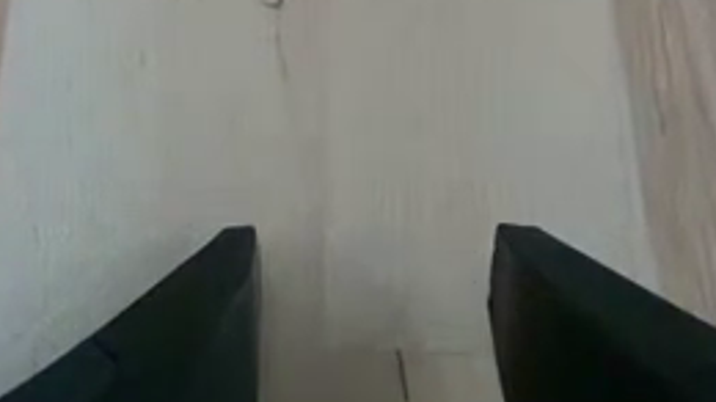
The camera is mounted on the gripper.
Ranking the point at (67, 163) and the point at (626, 144) by distance from the camera, which comes out farther? Tell me briefly. It's the point at (626, 144).
Depth of the point at (290, 364) from the viewer? Tell me briefly. Approximately 12.1 centimeters.
What's the depth to the point at (117, 75)? Tell me briefly. Depth: 12.3 centimeters.
Measure the point at (626, 144) to the point at (117, 75), straight line. Tell me briefly. 7.7 centimeters or so.
How far is the point at (67, 163) from the point at (535, 243)? Tell me briefly. Around 6.2 centimeters.
What's the length of the vector from the point at (194, 23) to the point at (290, 364)? Tell me briefly. Around 5.0 centimeters.
Am I right that the point at (535, 243) is closer to the camera than the point at (194, 23), or not? (yes/no) Yes
